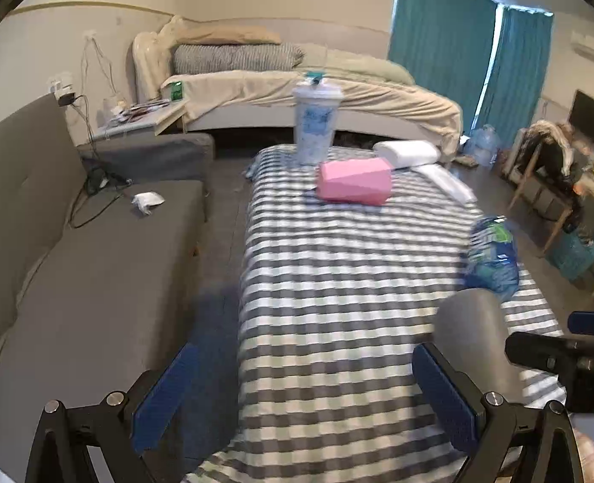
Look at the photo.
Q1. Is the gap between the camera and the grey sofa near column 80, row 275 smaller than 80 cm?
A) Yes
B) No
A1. A)

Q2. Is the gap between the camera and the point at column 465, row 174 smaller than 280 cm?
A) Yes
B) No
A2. A)

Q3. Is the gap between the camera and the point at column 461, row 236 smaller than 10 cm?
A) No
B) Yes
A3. A)

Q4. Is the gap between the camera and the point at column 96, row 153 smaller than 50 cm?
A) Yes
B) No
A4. B)

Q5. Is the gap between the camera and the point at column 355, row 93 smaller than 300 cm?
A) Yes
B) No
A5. A)

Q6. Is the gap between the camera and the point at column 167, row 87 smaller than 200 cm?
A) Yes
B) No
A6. A)

